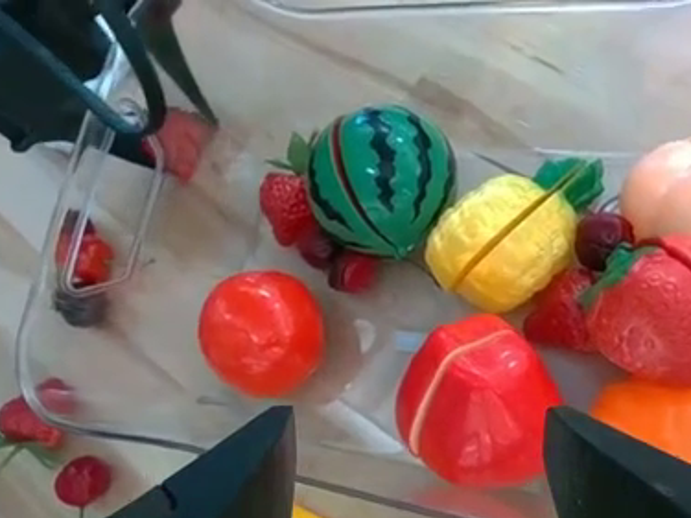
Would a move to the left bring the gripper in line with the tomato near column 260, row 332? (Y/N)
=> Y.
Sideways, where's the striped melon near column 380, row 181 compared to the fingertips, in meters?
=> About 0.010m to the left, I think.
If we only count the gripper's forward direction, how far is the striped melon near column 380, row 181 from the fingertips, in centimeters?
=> It's 14.6cm.
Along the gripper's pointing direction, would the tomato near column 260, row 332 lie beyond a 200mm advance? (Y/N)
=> N.
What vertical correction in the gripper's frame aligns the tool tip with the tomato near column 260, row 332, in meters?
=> The gripper should go 0.031m down.
